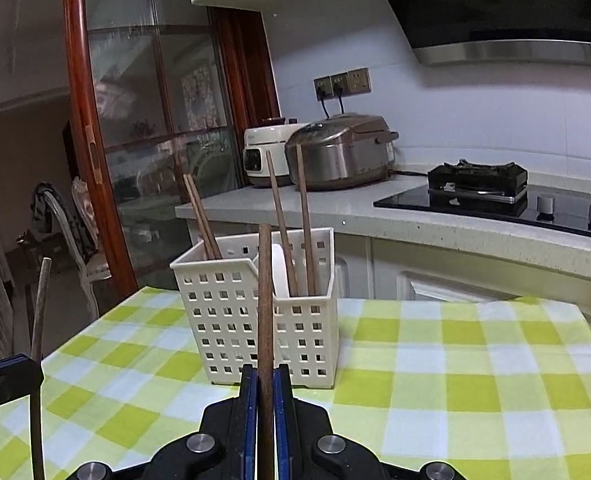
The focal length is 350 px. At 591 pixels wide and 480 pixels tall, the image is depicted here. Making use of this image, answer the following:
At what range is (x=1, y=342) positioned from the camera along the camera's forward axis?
1.609 m

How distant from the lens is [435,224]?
535mm

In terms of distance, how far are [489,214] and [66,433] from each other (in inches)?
27.10

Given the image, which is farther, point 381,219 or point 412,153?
point 412,153

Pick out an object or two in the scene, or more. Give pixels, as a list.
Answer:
- glass door (144, 145)
- white spoon (279, 269)

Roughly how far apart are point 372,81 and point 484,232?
0.885 m

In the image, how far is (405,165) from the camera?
3.812 ft

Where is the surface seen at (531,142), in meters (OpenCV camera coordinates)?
(0.698, -0.316, 0.832)

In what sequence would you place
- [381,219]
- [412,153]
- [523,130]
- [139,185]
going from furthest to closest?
[139,185], [412,153], [523,130], [381,219]

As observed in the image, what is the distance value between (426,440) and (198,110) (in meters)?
1.475

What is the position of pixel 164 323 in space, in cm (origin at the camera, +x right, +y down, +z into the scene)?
(-21.1, 13.1, 52.2)

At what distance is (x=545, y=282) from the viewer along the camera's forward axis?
0.427 meters

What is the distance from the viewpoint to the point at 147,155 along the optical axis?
125.4cm

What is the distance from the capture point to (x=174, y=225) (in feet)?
4.530

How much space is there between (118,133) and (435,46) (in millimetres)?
1120

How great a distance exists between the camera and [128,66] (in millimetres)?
1138

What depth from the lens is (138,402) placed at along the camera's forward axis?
334mm

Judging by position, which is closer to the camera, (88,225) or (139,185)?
(139,185)
